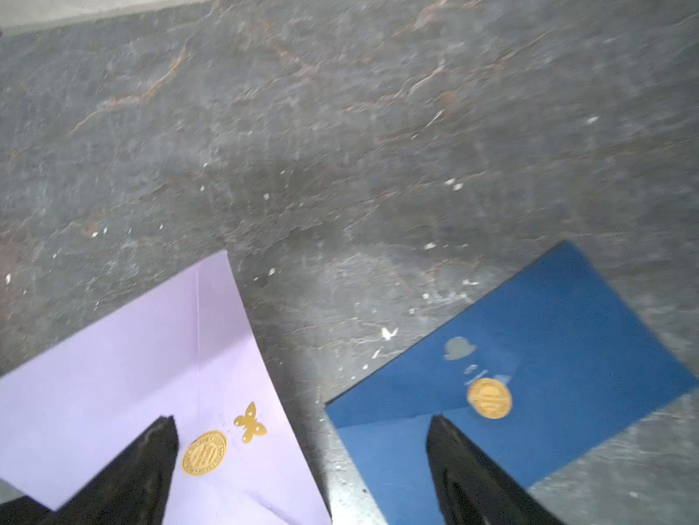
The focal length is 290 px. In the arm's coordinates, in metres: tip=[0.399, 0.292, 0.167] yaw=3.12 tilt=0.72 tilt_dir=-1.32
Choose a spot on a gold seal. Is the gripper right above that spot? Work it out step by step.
Gold seal: at (203, 453)
Going straight down, the gripper lands at: (351, 373)
Gap right in the image ≈ -0.074 m
Gap up in the image ≈ -0.032 m
Image right, in the arm's axes = (cos(yaw), sin(yaw)) = (cos(3.12), sin(3.12)) = (-1.000, 0.022)
Image up, in the arm's axes = (-sin(yaw), cos(yaw)) = (-0.022, -1.000)
Move = gap right * image right + gap up * image up = -0.074 * (-1.000, 0.022) + (-0.032) * (-0.022, -1.000) = (0.075, 0.030) m
Goal = tip + move = (0.399, 0.292) + (0.075, 0.030) = (0.474, 0.322) m
Length of the move = sqrt(0.075^2 + 0.030^2) = 0.081 m
Lined up (within 0.02 m)? 0.081 >= 0.02, so no
